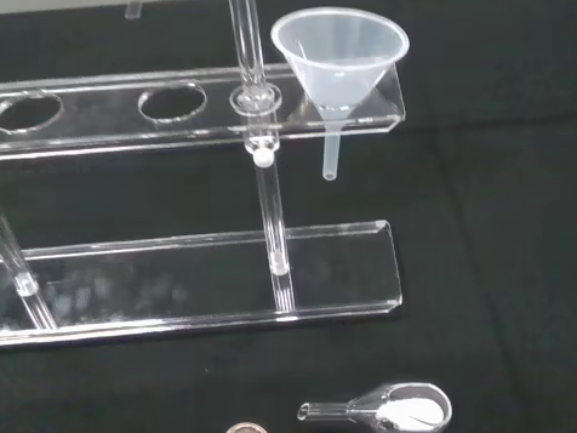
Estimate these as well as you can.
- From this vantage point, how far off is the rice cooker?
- Not in this picture.
- What's the range from the camera to the funnel?
- About 20.1 in.
